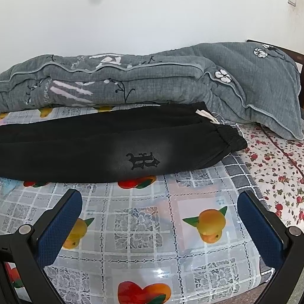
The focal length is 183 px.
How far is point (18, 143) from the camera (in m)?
0.43
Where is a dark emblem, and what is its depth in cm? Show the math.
Location: (142, 161)
Edge pixels: (129, 161), (157, 159)
Size in pixels = sqrt((157 - 129)^2 + (161 - 159)^2) = 28 px
Physical size ≈ 6.2 cm
Depth = focal length * physical size / size in pixels = 183 * 6.2 / 28 = 40.5 cm
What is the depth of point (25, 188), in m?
0.33
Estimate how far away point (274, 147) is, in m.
0.51
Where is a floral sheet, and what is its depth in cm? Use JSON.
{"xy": [301, 189], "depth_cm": 33.8}
